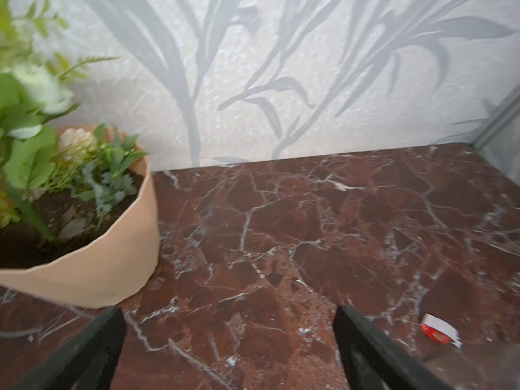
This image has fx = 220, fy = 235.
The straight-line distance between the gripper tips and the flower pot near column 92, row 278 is 7.7 in.
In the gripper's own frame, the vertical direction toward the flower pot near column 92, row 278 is down.
